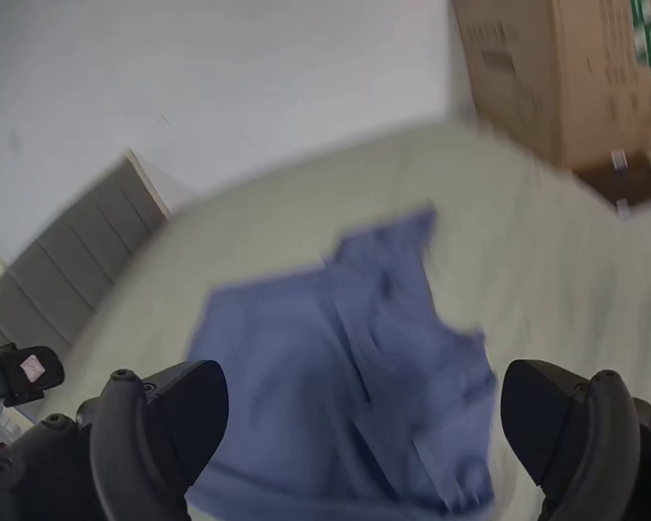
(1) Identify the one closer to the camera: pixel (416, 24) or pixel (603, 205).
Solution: pixel (603, 205)
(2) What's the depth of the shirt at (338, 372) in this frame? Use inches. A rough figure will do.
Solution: 14
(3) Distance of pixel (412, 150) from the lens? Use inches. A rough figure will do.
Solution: 30
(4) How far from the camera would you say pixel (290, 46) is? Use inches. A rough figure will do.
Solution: 33
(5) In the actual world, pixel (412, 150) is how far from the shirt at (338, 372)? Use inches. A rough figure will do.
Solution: 26
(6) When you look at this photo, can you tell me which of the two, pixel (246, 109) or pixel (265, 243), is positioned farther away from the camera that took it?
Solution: pixel (246, 109)
